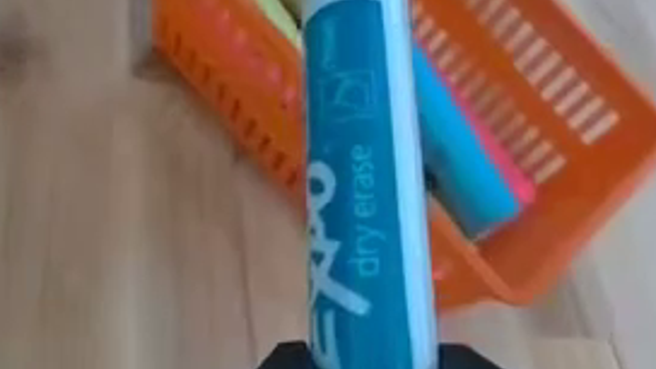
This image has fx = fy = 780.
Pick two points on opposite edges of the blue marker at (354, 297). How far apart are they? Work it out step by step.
Physical span ≈ 1.5 cm
Opposite edges: (309, 299), (430, 295)
Span in the image = √((430 - 309)² + (299 - 295)²) = 121 px
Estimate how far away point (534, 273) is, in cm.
20.0
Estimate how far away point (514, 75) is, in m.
0.279
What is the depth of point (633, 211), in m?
0.319
